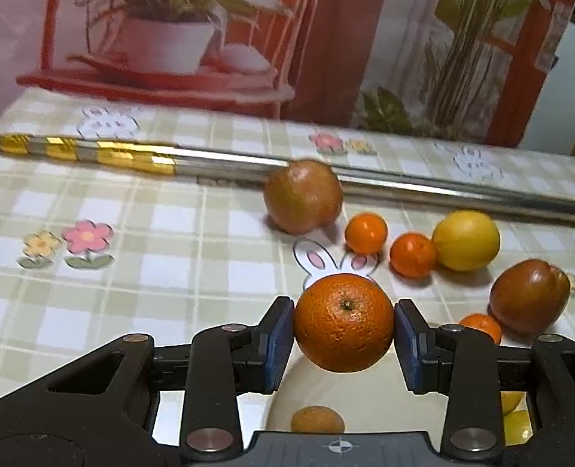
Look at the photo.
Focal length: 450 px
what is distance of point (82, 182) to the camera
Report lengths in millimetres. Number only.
389
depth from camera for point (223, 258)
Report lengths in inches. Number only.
13.9
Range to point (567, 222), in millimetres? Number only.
478
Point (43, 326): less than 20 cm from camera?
No.
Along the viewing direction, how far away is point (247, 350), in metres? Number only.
0.110
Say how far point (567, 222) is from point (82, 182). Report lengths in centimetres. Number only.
54.7
